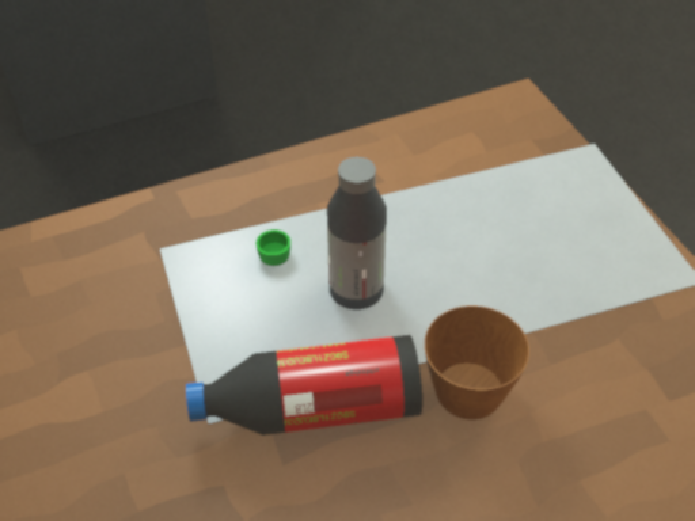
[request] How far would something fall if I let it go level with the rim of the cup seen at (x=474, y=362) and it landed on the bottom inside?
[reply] 61 mm.
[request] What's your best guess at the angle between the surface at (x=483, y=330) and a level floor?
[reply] 78 deg.
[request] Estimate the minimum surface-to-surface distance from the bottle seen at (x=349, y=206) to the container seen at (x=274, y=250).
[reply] 46 mm.
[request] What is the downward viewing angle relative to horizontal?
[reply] 48 deg.
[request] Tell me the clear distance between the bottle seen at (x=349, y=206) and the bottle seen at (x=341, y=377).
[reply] 66 mm.
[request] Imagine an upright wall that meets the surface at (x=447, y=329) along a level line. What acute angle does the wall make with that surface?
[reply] 11 deg.
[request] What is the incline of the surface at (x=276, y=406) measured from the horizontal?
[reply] 54 deg.
